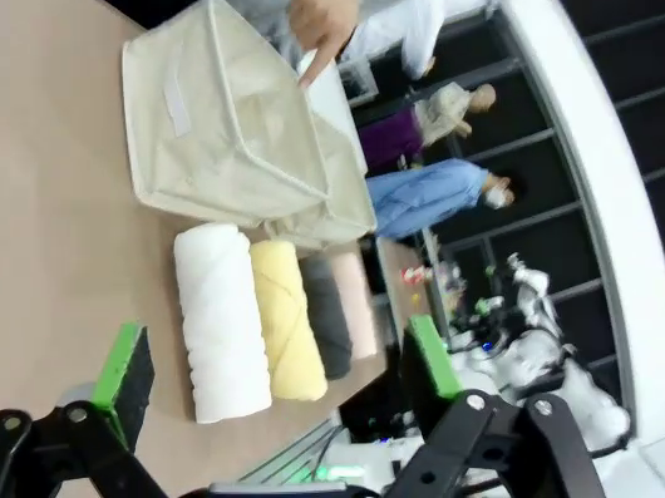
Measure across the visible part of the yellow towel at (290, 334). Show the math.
Physical size ≈ 21.5 cm
Endpoints: (276, 241), (301, 399)
Size in pixels = √((301 - 276)² + (399 - 241)²) = 160 px
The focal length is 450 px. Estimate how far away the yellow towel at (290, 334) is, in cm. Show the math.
Distance from the camera = focal length · physical size / size in pixels = 450 · 21.5 / 160 = 60.5 cm
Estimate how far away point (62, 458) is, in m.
0.083
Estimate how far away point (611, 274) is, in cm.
324.6
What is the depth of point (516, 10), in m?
4.096
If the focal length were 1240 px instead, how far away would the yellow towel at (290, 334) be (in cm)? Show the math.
Distance from the camera = focal length · physical size / size in pixels = 1240 · 21.5 / 160 = 166.6 cm
